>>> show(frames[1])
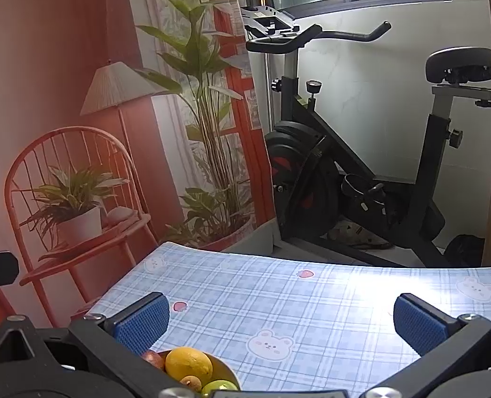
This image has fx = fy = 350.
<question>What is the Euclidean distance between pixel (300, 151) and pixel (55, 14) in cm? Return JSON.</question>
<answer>{"answer_cm": 95.4}</answer>
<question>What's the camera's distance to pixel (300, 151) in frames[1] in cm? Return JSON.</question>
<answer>{"answer_cm": 130.1}</answer>
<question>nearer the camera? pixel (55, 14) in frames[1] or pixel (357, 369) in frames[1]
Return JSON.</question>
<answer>{"answer": "pixel (357, 369) in frames[1]"}</answer>
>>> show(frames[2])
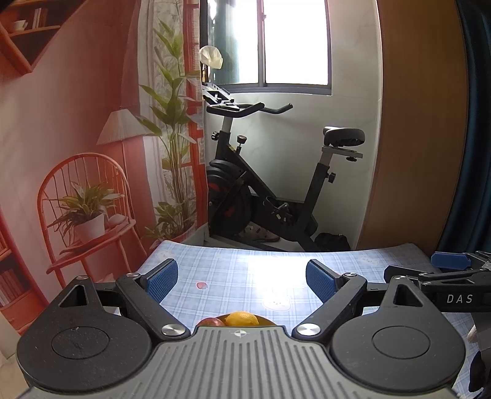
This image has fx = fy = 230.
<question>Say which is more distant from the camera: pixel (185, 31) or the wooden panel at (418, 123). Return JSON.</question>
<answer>{"answer": "pixel (185, 31)"}</answer>
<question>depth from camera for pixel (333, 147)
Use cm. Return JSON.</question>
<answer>{"answer_cm": 94.5}</answer>
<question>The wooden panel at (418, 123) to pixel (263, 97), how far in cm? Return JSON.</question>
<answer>{"answer_cm": 95.6}</answer>
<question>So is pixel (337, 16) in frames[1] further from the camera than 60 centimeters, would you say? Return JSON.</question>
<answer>{"answer": true}</answer>
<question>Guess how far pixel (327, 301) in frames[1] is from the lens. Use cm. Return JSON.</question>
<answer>{"answer_cm": 51.9}</answer>
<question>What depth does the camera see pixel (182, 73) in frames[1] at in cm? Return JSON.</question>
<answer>{"answer_cm": 105.0}</answer>
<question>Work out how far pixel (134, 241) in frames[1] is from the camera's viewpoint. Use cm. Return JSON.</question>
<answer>{"answer_cm": 106.7}</answer>
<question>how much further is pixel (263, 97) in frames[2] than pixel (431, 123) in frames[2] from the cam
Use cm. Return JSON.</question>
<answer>{"answer_cm": 79.4}</answer>
